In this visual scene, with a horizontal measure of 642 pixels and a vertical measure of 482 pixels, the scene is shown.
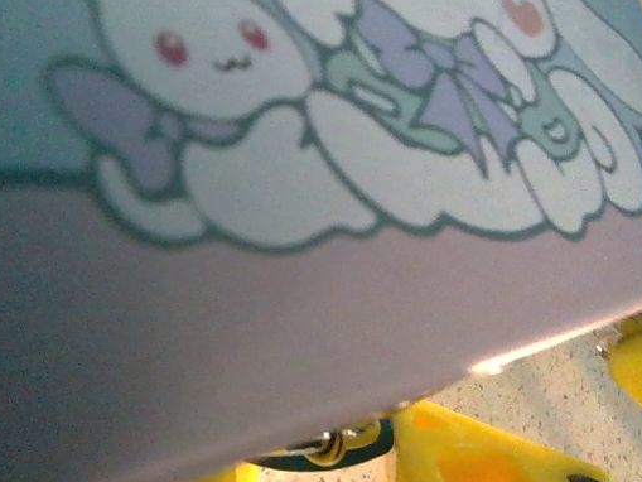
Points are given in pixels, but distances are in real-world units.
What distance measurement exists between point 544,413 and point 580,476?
0.176m

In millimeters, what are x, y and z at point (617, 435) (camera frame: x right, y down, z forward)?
(155, 102, 258)

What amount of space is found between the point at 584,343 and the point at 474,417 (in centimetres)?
9.8

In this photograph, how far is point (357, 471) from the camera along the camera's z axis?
0.151 m

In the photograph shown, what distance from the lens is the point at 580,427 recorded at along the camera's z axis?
0.775 feet

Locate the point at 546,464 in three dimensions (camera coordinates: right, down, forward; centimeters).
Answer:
(3.0, 3.0, 6.6)

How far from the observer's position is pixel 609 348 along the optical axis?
0.112m

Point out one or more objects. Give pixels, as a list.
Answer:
- padlock (329, 444)

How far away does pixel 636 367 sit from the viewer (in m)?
0.107

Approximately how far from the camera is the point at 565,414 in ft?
0.755

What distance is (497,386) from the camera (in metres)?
0.200

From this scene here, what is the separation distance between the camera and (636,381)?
10.9 centimetres

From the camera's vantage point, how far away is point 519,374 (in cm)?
21.1

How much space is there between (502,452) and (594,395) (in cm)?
21.8
